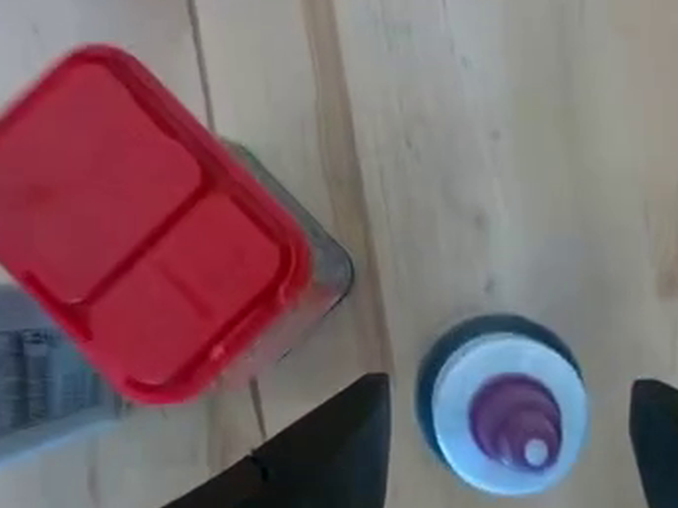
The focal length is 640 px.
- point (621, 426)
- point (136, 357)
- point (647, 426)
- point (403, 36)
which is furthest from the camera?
point (403, 36)

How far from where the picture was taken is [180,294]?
0.13 m

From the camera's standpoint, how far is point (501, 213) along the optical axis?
0.20 meters

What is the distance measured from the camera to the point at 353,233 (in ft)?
0.68

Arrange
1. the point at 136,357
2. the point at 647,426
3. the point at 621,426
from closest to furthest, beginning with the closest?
1. the point at 647,426
2. the point at 136,357
3. the point at 621,426

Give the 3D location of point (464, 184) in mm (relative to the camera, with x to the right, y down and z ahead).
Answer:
(41, -22, 203)

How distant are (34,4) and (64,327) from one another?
0.14 m

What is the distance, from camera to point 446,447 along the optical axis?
10.6 cm

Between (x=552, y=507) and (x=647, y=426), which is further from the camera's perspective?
(x=552, y=507)

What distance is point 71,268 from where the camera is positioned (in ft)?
0.44

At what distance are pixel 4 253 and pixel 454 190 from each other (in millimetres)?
123

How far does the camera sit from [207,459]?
0.685 ft

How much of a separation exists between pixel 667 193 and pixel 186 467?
0.18 meters

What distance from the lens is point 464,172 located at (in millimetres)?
204

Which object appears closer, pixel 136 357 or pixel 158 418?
pixel 136 357

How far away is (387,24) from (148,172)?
0.366 feet

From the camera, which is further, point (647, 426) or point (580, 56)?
point (580, 56)

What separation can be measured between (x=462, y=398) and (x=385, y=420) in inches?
0.67

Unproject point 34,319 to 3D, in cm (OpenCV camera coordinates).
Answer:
(-7.2, 1.6, 16.9)

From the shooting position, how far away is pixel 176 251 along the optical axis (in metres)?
0.13

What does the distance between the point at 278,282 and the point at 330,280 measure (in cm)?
3.4

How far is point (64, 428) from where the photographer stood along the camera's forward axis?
0.18 meters

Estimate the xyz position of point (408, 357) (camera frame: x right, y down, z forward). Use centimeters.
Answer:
(2.3, 3.3, 20.2)
